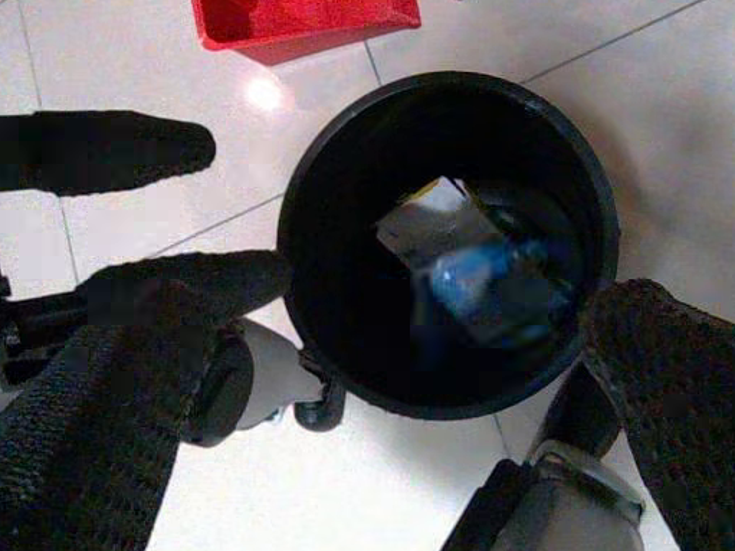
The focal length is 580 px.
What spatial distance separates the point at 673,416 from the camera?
0.260 feet

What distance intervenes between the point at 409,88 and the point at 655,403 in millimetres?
388

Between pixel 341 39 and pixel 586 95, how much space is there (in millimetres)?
286

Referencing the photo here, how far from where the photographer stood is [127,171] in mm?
187

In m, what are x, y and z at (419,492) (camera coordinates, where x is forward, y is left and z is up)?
(0.673, -0.059, -0.246)

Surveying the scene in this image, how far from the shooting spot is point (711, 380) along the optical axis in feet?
0.242

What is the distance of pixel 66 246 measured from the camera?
0.929 m

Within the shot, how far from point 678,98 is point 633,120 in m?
0.045

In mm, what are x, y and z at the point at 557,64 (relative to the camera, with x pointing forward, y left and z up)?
(615, -204, 227)

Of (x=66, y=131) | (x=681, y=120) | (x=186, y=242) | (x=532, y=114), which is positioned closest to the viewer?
(x=66, y=131)

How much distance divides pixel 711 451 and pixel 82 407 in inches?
2.95

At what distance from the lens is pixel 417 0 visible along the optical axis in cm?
66.2

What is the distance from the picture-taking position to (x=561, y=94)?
618 mm

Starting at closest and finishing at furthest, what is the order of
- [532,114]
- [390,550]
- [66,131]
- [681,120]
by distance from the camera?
[66,131]
[532,114]
[681,120]
[390,550]

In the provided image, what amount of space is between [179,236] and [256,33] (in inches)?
12.04

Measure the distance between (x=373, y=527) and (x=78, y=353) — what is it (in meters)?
0.684

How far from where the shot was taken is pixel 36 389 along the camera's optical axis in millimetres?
68

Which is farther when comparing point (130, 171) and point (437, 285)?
point (437, 285)

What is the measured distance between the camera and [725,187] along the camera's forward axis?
1.846 ft

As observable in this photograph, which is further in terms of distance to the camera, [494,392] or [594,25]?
[594,25]

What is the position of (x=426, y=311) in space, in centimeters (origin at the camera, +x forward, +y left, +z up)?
(60.1, -6.0, -3.6)

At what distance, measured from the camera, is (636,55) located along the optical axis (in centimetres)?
58.7

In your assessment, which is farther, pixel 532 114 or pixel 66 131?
pixel 532 114
